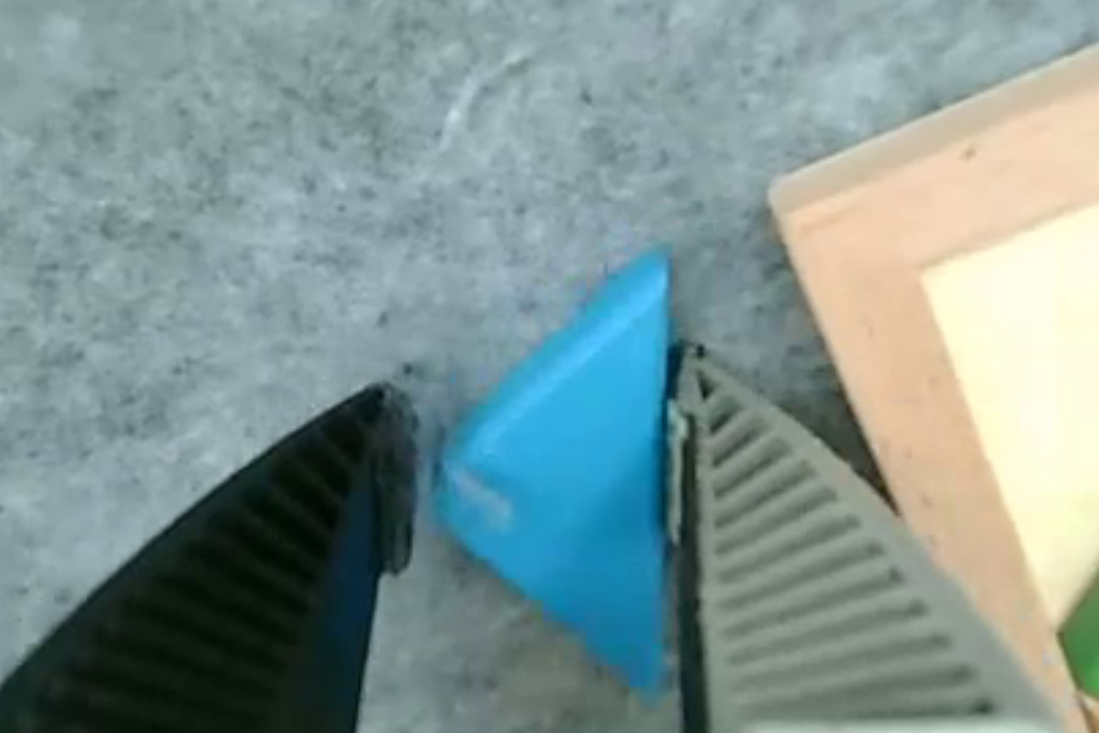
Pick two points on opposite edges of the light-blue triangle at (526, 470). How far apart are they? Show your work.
Actual size ≈ 2.1 cm
Opposite edges: (435, 470), (663, 472)
Size in pixels = √((663 - 435)² + (472 - 470)²) = 228 px
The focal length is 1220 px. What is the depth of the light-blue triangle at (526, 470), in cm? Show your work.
Distance from the camera = focal length · actual size / size in pixels = 1220 · 2.1 / 228 = 11.2 cm
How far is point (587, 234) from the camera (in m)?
0.106
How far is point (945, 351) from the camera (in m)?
0.101
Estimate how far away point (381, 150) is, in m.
0.103
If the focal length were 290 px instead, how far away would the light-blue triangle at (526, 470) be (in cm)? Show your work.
Distance from the camera = focal length · actual size / size in pixels = 290 · 2.1 / 228 = 2.7 cm
